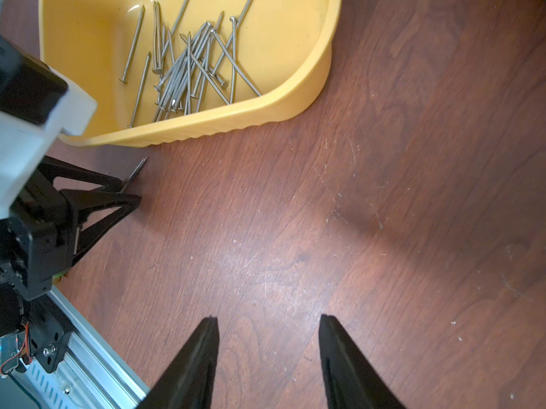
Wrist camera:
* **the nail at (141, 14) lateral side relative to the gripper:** left
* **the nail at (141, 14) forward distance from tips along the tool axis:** 0.219 meters
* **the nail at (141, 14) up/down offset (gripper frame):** up: 0.140 meters
